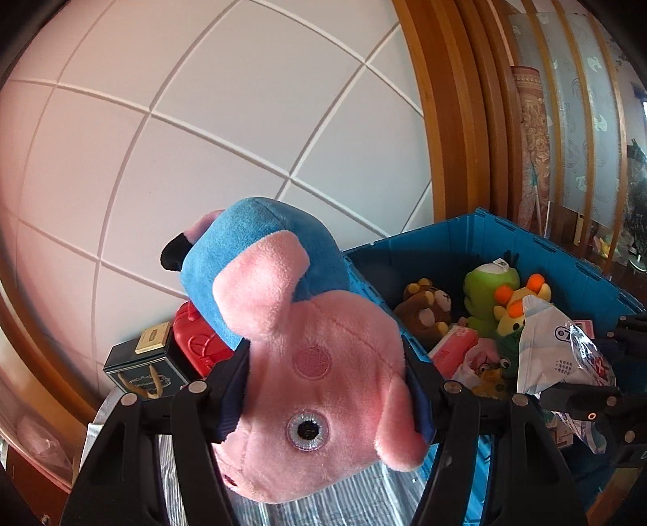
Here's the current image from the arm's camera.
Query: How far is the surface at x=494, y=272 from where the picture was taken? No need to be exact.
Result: Around 16 inches.
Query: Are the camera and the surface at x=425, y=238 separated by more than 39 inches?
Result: No.
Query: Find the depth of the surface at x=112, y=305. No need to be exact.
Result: Around 21 inches.
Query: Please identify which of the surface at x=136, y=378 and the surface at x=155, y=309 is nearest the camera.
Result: The surface at x=136, y=378.
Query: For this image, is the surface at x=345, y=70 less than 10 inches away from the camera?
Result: No.
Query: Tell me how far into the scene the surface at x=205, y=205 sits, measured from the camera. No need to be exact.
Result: Around 22 inches.
